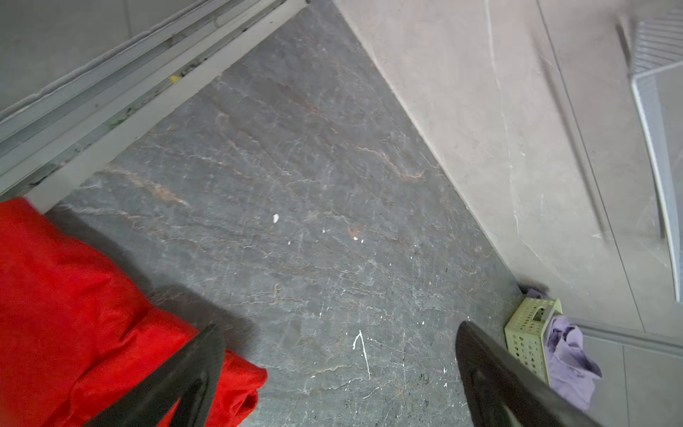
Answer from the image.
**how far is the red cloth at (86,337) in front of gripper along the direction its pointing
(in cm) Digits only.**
6.1

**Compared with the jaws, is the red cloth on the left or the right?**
left

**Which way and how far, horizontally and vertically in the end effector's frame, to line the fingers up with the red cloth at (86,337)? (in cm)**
left by 19.1, then down by 7.7

